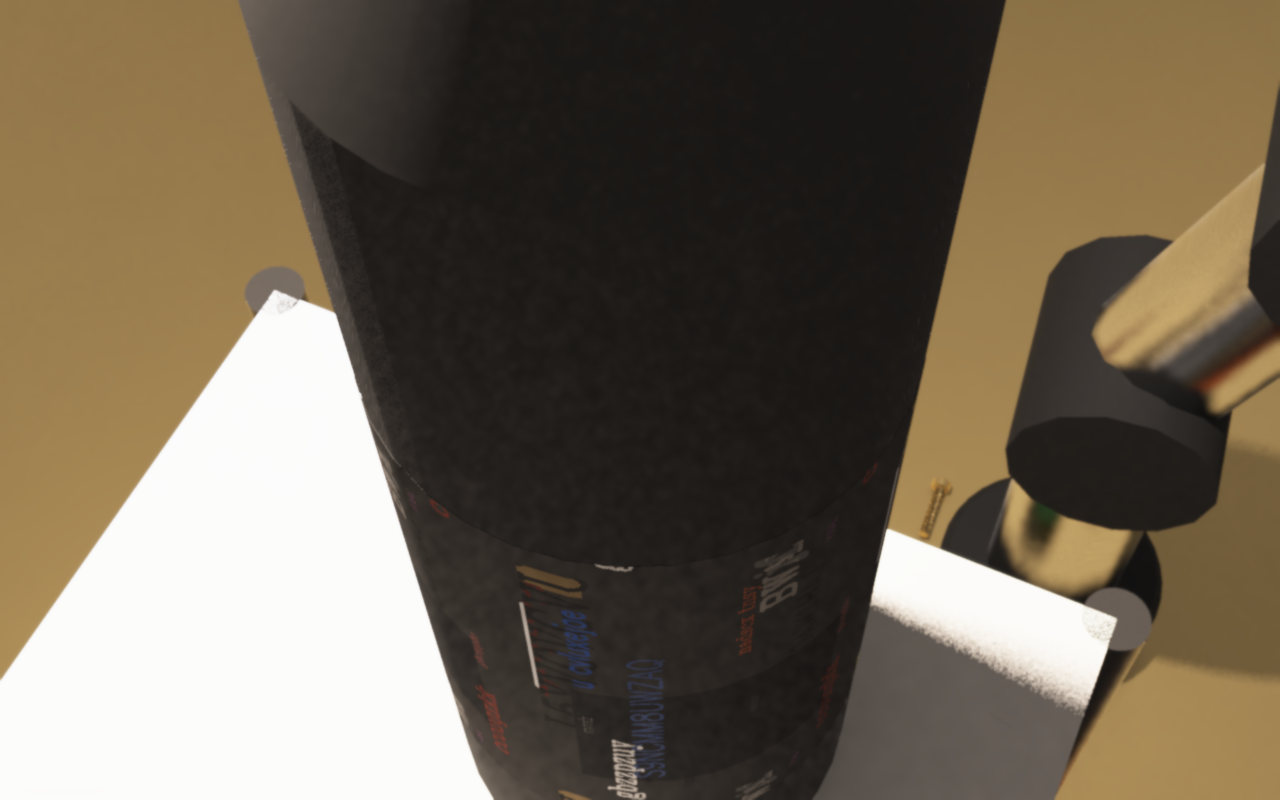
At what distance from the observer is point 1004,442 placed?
888mm

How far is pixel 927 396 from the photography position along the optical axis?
0.90m

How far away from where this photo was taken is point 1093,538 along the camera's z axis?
71.9cm

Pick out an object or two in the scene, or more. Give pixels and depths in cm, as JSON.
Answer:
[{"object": "bolt", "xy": [934, 504], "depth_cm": 86.2}]

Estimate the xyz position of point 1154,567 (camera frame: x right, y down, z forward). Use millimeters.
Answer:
(247, 80, 810)

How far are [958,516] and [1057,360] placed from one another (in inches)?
7.61

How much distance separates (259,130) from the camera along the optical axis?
3.319 ft

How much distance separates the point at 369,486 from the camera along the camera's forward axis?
0.42 m

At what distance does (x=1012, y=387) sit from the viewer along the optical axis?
90.6cm

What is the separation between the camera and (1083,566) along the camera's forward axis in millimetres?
741

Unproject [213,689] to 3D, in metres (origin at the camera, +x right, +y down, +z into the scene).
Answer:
(-0.099, 0.067, 0.392)

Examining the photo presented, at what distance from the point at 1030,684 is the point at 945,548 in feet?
1.43

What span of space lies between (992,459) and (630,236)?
29.04 inches

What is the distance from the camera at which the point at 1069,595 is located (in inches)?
30.18

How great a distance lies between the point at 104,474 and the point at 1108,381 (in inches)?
20.79

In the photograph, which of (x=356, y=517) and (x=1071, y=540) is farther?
(x=1071, y=540)

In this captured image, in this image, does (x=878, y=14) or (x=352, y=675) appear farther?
(x=352, y=675)

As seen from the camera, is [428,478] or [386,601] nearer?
[428,478]
